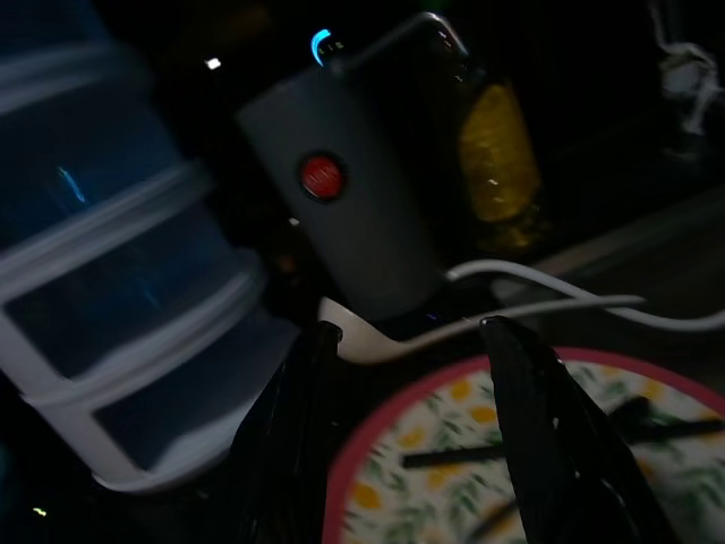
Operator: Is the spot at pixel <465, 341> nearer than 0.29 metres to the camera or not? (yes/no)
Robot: no
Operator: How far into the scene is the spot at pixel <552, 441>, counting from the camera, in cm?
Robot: 7.0 centimetres
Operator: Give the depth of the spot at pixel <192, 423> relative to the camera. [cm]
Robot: 38.9 centimetres
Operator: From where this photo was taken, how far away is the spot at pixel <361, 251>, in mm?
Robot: 410 millimetres
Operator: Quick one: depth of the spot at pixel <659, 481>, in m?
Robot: 0.203 metres
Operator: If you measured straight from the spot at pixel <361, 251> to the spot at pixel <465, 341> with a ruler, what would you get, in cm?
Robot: 11.8 centimetres
